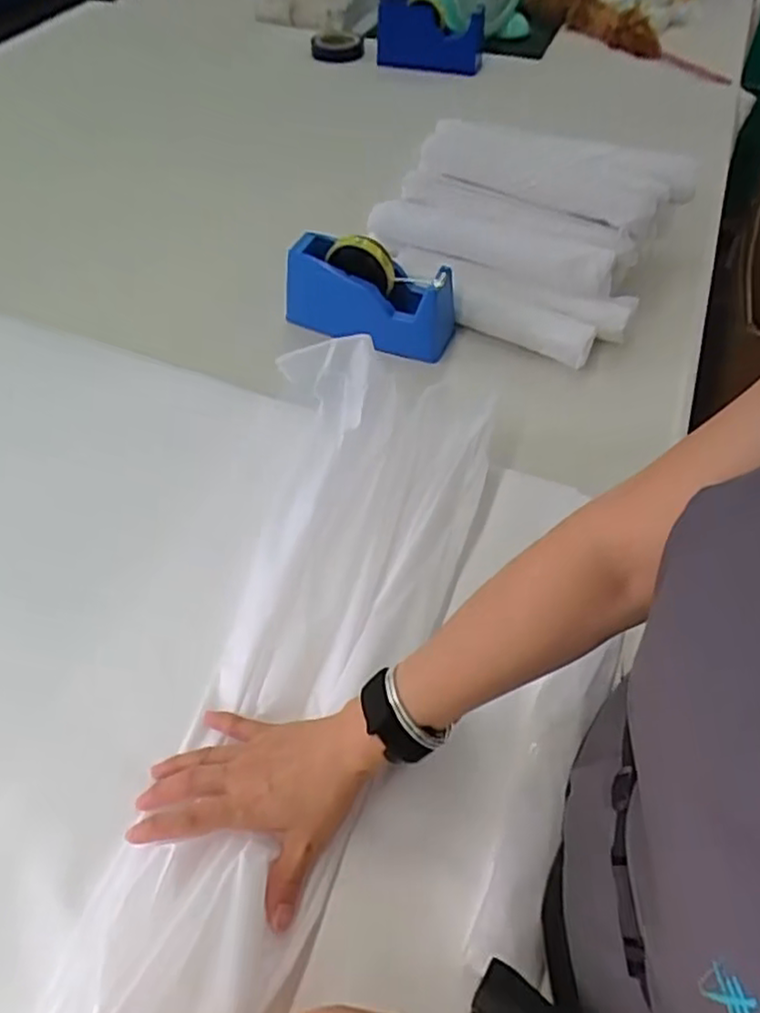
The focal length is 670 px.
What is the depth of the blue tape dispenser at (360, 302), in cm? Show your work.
Opposite edges: (286, 275), (455, 320)
Real size ≈ 19.3 cm
Size in the image = √((455 − 286)² + (320 − 275)²) = 175 px
Depth = focal length × real size / size in the image = 670 × 19.3 / 175 = 73.9 cm
